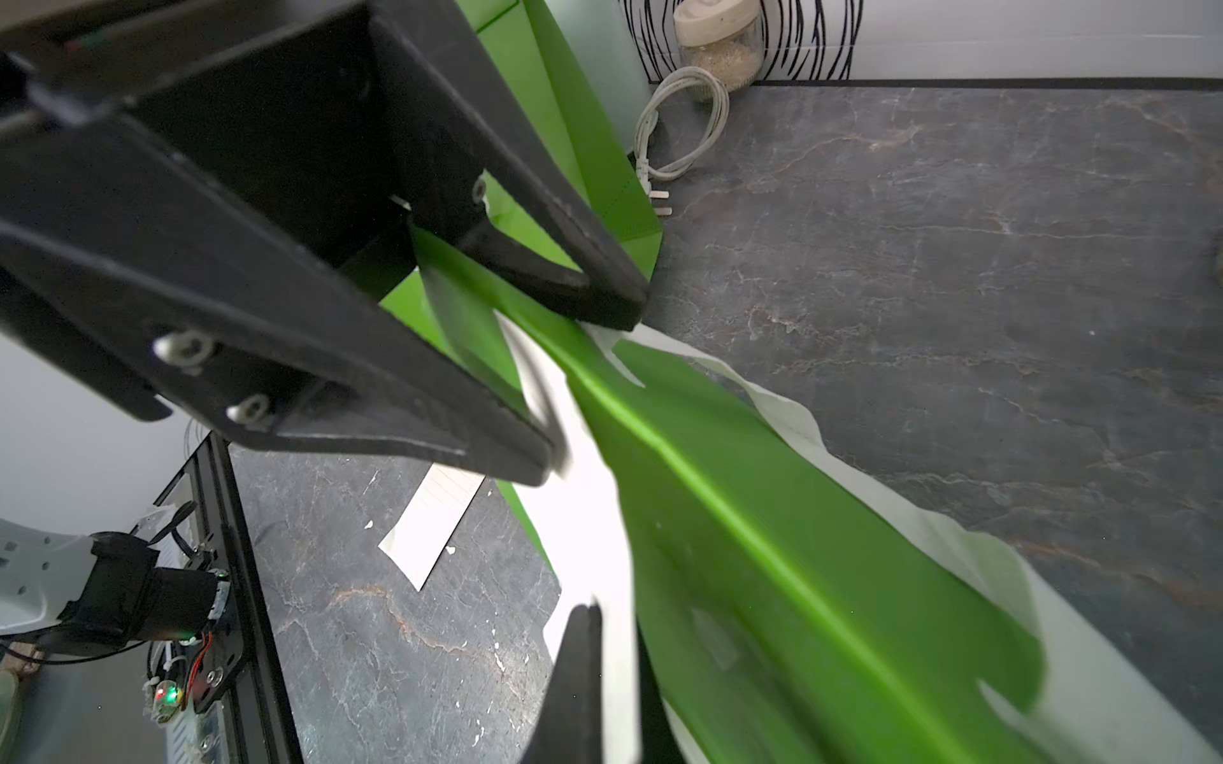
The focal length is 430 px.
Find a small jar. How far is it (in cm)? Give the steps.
Position in the image: (720, 38)
Opposite edges: (680, 45), (763, 45)
Span in the image = 763 - 680 = 83 px
Actual span ≈ 8.1 cm
Distance = focal length × actual span / span in the image = 430 × 8.1 / 83 = 42.0 cm
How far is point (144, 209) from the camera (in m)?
0.057
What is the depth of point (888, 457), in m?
0.248
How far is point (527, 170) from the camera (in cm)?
9.2
